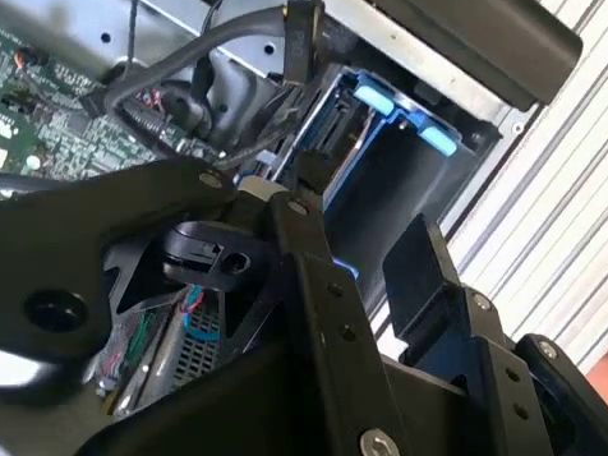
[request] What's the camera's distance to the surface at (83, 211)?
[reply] ~8.2 centimeters
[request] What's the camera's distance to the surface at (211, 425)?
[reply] ~6.5 centimeters
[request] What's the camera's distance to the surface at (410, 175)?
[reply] ~27.4 centimeters
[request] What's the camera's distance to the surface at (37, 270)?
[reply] ~6.9 centimeters
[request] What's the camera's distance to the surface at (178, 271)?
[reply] ~10.2 centimeters
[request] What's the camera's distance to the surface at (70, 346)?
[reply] ~6.3 centimeters
